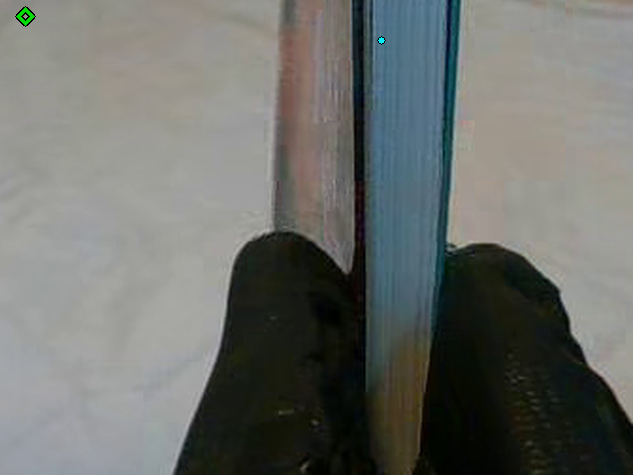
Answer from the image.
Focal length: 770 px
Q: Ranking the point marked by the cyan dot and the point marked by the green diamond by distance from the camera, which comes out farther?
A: point marked by the green diamond
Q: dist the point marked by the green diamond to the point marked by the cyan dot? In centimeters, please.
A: 90.4
